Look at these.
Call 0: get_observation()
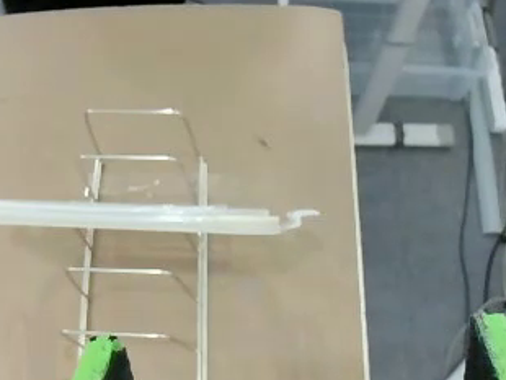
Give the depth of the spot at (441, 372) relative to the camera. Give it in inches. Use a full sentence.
The distance from the camera to the spot at (441, 372) is 51.0 in.
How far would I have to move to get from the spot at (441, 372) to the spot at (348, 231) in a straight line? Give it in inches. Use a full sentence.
The distance separating the spot at (441, 372) and the spot at (348, 231) is roughly 39.1 in.
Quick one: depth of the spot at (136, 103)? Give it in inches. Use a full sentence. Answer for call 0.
The depth of the spot at (136, 103) is 19.7 in.
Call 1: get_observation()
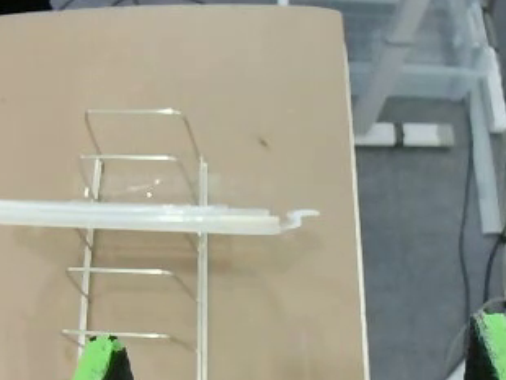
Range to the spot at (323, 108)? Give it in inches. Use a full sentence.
The distance between the camera and the spot at (323, 108) comes out to 19.7 in.
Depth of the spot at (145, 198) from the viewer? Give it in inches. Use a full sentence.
Relative to the camera, the spot at (145, 198) sits at a depth of 18.5 in.
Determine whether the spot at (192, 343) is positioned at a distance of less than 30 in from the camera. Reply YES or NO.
YES
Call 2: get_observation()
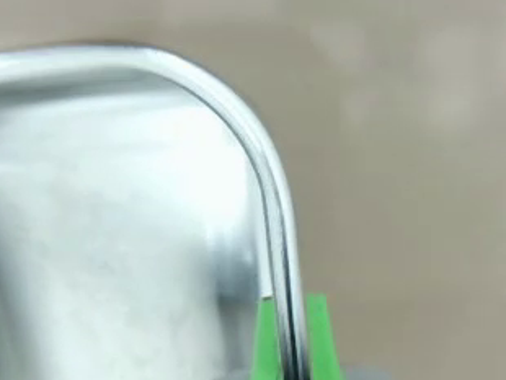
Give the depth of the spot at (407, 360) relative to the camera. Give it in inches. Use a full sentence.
The range from the camera to the spot at (407, 360) is 9.1 in.
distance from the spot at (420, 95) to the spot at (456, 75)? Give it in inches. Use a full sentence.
The direct distance between the spot at (420, 95) and the spot at (456, 75) works out to 0.6 in.
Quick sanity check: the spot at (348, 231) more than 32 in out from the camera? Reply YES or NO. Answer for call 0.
NO
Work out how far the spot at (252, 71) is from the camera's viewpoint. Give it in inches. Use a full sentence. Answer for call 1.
The spot at (252, 71) appears at a camera distance of 20.2 in.
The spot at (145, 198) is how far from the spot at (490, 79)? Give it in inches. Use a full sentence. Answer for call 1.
The distance from the spot at (490, 79) to the spot at (145, 198) is 50.6 in.
